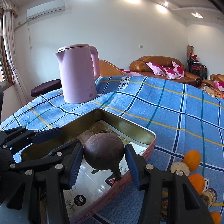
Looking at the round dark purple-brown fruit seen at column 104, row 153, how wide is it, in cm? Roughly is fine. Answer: 4 centimeters.
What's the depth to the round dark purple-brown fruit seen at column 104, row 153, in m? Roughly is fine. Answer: 0.10 meters.
